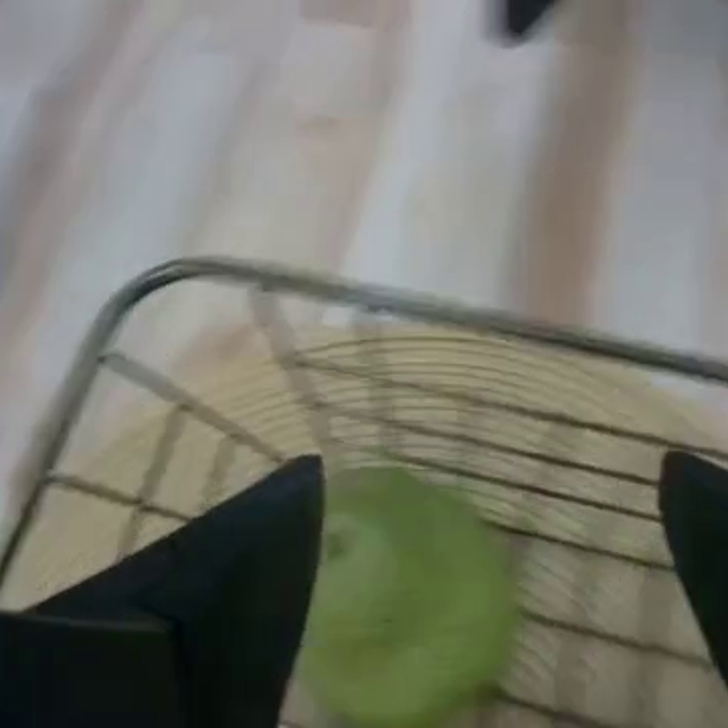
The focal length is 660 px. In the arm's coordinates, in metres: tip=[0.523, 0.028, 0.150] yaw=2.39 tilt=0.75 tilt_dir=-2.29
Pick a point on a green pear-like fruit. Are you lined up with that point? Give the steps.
Green pear-like fruit: pixel (393, 595)
Spot straight below the gripper: (476, 557)
Offset right in the picture ~ -0.022 m
Offset up in the picture ~ -0.013 m
Picture right, in the arm's axes = (cos(yaw), sin(yaw)) = (cos(2.39), sin(2.39)) = (-0.731, 0.683)
Picture up, in the arm's axes = (-sin(yaw), cos(yaw)) = (-0.683, -0.731)
Move = offset right * picture right + offset up * picture up = -0.022 * (-0.731, 0.683) + (-0.013) * (-0.683, -0.731) = (0.025, -0.006) m
New position = tip + move = (0.523, 0.028) + (0.025, -0.006) = (0.548, 0.022) m
Distance to move = sqrt(0.025**2 + (-0.006)**2) = 0.026 m
Lined up (within 0.02 m)? 0.026 >= 0.02, so no
